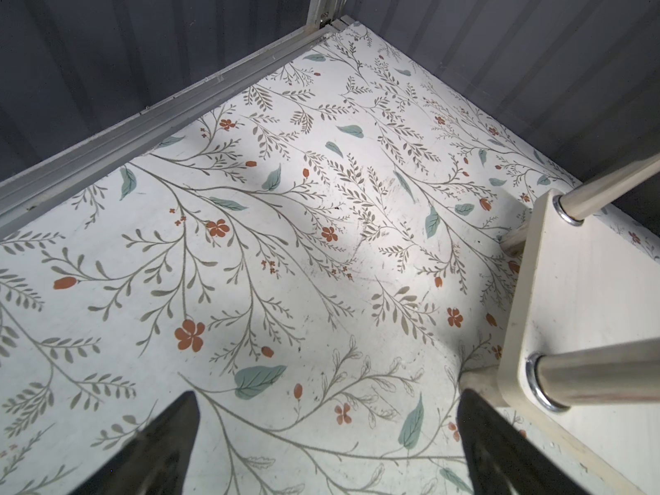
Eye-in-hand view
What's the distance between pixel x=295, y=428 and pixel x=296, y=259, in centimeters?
10.8 cm
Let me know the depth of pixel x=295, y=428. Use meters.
0.171 m
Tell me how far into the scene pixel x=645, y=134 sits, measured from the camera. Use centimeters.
37.3 cm
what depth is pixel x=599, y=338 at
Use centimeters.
19.0 cm
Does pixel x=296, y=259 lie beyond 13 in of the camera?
no
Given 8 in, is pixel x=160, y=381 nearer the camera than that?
yes
